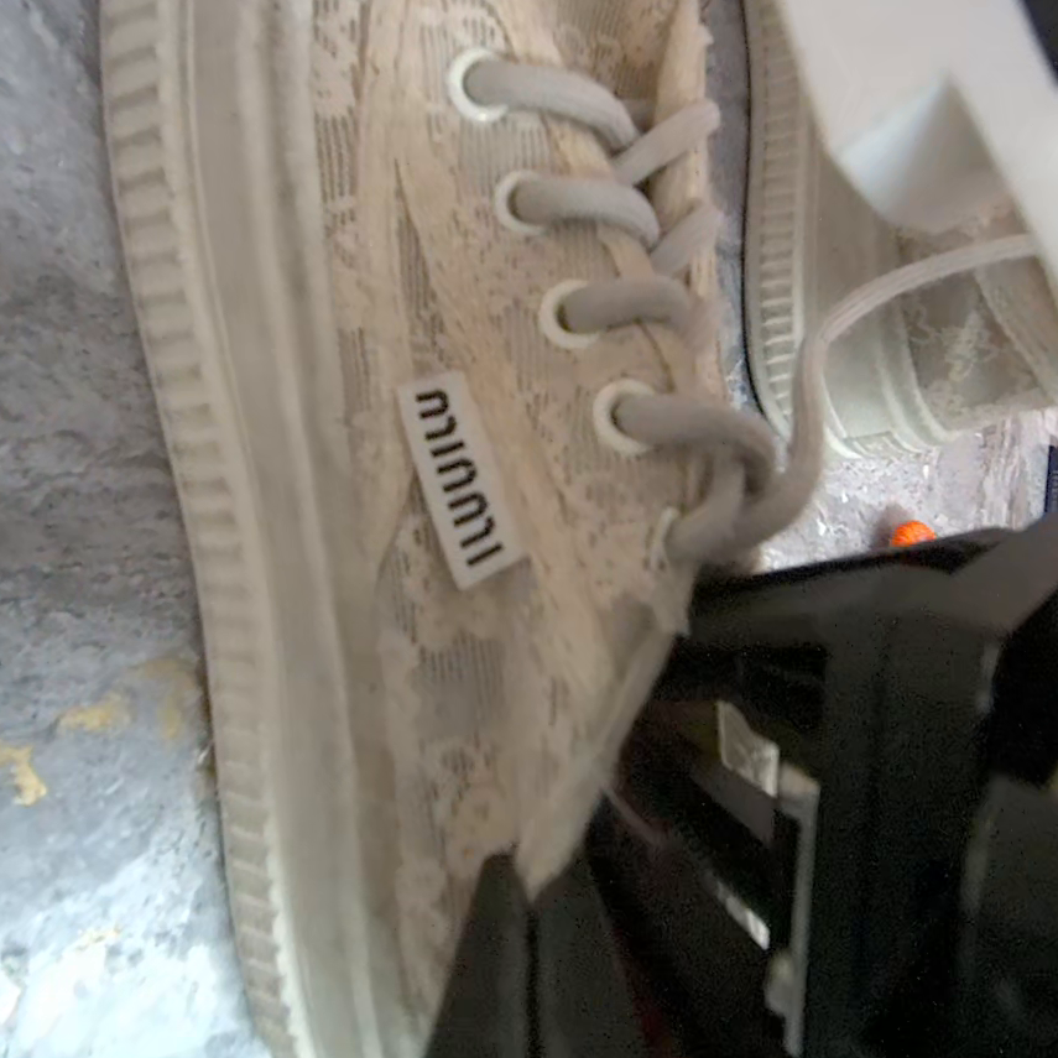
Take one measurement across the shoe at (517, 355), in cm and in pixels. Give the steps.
True size ≈ 8.1 cm
Opposite edges: (161, 411), (714, 325)
Apparent size = √((714 − 161)² + (411 − 325)²) = 560 px
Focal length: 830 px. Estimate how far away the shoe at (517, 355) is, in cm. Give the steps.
Distance = focal length × true size ÷ apparent size = 830 × 8.1 ÷ 560 = 12.0 cm
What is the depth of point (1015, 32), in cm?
7.3
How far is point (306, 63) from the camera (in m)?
0.10
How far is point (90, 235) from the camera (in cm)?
12.3
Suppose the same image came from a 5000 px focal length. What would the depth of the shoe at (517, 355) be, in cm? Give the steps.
Distance = focal length × true size ÷ apparent size = 5000 × 8.1 ÷ 560 = 72.3 cm
